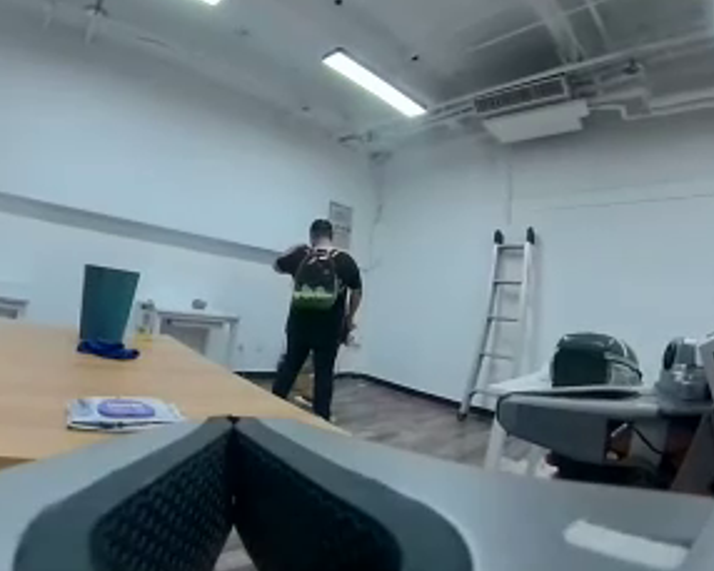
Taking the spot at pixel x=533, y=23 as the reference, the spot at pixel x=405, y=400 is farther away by 5.1 feet.
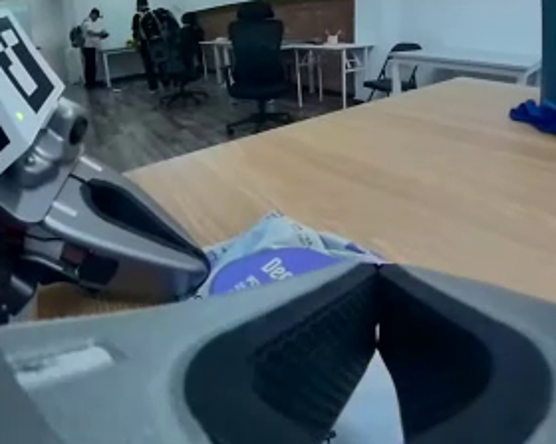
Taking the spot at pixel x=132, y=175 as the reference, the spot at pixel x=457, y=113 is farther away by 0.3 feet.
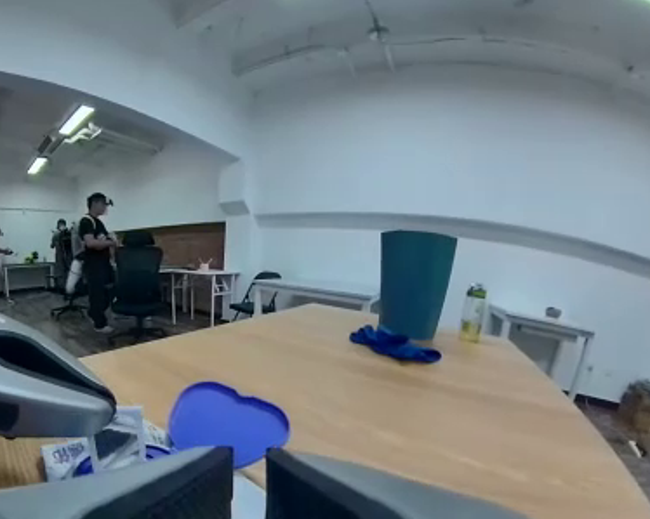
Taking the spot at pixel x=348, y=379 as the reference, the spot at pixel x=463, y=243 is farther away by 7.0 feet.
